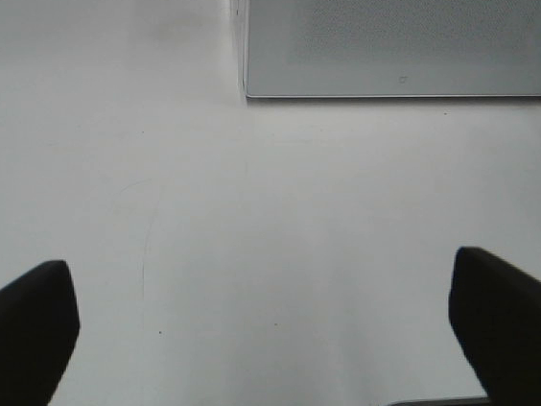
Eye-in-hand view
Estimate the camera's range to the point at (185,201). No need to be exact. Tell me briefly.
463mm or so.
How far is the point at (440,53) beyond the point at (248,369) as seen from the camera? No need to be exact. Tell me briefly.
The point at (440,53) is farther by 149mm.
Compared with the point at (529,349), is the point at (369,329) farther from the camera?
Yep.
